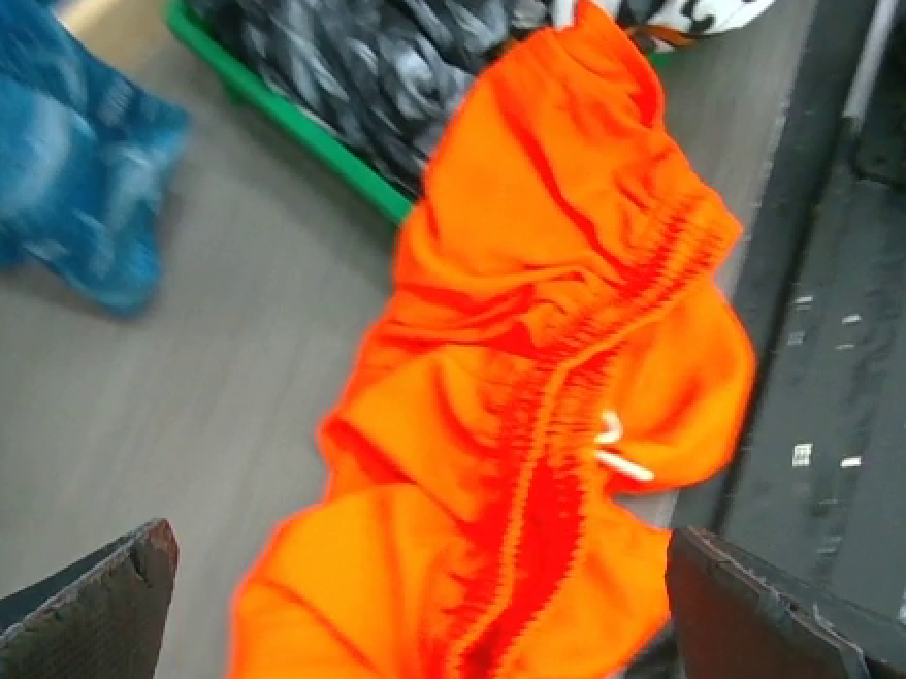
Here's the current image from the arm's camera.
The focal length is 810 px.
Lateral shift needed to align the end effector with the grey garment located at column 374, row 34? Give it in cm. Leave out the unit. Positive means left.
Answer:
3.3
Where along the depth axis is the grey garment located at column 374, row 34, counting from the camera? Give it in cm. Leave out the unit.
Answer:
44.1
